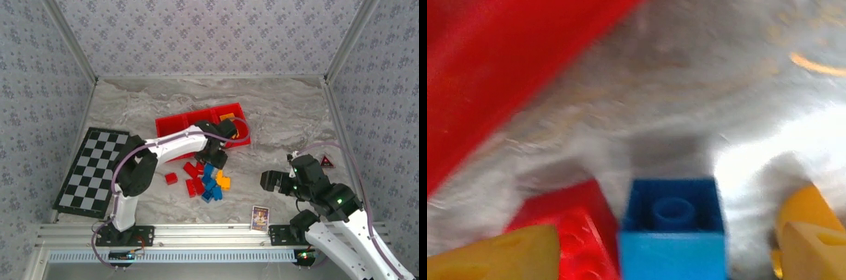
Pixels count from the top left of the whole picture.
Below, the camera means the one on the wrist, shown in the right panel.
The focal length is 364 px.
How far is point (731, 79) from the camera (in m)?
0.121
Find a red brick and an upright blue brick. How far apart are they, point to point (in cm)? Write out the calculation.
Red brick: pixel (580, 241), depth ≈ 12.1 cm
Upright blue brick: pixel (671, 255), depth ≈ 10.7 cm
Offset across the image ≈ 3.0 cm
Depth offset = 12.1 − 10.7 = 1.4 cm
Straight-line distance = √(offset across the image² + depth offset²) = √(3.0² + 1.4²) = 3.3 cm
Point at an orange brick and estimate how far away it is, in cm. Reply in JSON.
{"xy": [806, 209], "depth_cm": 12.3}
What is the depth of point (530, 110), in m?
0.128
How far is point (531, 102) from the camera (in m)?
0.127
